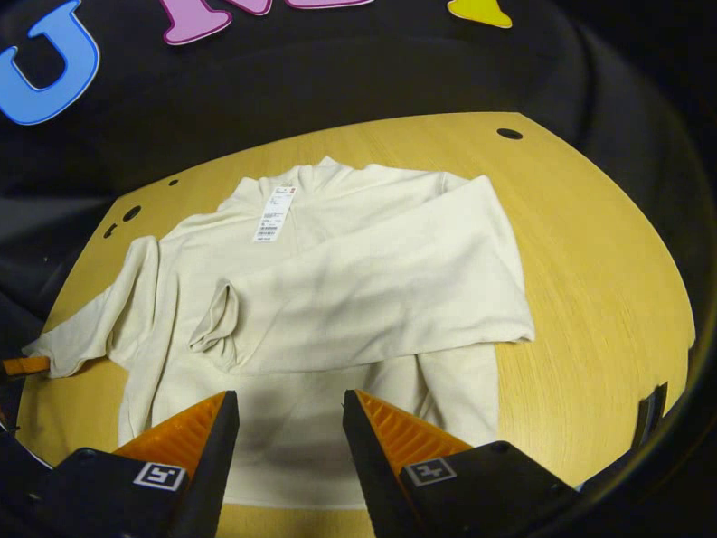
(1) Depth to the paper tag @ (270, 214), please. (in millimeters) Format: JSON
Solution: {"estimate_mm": 400}
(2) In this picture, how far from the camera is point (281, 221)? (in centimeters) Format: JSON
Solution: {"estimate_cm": 38.7}
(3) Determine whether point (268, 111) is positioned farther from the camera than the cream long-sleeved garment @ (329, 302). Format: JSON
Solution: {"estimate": true}
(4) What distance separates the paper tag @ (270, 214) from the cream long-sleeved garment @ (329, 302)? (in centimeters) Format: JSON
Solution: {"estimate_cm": 20.0}
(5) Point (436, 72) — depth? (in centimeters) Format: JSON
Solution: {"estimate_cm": 47.4}
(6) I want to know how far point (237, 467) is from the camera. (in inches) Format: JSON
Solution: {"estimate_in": 6.8}
